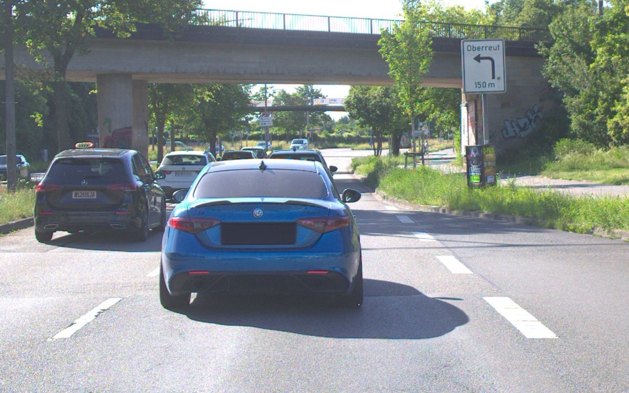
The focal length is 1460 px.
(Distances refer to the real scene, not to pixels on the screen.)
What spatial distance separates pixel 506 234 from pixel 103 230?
719 centimetres

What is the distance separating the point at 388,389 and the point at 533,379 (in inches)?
40.4

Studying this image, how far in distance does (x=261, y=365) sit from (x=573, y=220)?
16.7 m

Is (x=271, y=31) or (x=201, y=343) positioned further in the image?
(x=271, y=31)

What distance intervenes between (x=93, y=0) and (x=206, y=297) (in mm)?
27716

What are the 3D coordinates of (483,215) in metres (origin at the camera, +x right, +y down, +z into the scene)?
(3.63, 0.40, 31.27)

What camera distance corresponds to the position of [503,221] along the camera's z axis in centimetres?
2953

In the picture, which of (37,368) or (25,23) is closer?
(37,368)

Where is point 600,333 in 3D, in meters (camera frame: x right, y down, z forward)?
(2.36, 1.12, 12.06)

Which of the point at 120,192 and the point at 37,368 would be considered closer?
the point at 37,368

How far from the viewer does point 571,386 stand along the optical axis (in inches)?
370

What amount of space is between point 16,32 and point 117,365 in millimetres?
28377

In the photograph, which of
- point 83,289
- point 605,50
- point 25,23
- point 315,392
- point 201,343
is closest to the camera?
point 315,392

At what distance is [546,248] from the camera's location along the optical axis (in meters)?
22.1

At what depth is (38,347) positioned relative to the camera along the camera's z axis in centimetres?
1129

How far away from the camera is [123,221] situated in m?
22.7

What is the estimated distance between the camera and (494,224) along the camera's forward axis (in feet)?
92.7

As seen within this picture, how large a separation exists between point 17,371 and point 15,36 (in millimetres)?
28214

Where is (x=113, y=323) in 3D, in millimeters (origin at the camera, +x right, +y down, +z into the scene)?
(-1744, 1095, 12724)

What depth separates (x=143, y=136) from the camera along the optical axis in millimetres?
58023

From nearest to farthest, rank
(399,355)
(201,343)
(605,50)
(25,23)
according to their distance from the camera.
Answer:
(399,355), (201,343), (25,23), (605,50)

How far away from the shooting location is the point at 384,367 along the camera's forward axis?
10.4 m

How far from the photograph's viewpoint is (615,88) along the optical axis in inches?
2408
